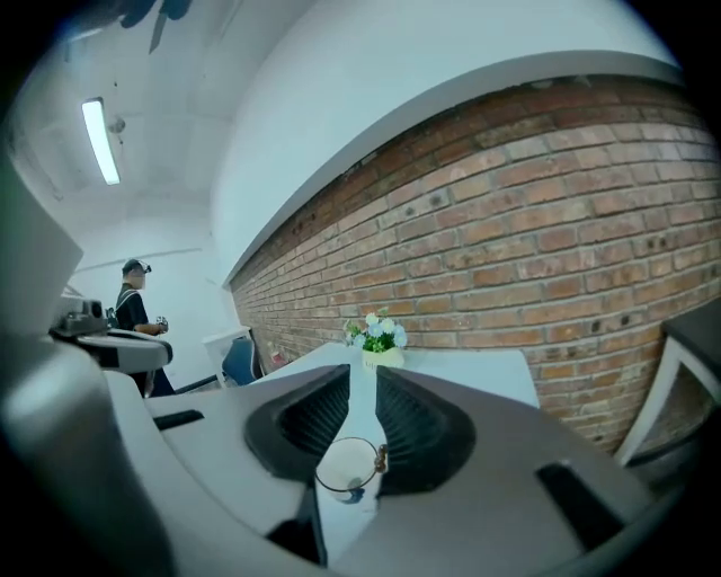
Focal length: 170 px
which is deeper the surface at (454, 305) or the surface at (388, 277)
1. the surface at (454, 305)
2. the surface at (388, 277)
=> 2.
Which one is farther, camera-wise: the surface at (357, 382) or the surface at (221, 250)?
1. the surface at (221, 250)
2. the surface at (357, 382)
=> 1.
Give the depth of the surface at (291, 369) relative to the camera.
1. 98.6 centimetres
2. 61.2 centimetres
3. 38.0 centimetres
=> 2.
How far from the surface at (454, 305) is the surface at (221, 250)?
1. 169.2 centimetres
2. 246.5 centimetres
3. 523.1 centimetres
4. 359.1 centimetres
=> 2.
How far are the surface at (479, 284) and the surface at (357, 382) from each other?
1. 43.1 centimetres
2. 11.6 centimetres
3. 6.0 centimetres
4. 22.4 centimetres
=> 1.
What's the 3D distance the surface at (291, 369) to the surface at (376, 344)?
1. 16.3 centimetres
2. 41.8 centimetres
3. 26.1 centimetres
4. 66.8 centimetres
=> 2.
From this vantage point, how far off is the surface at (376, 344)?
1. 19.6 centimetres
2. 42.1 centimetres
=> 2.
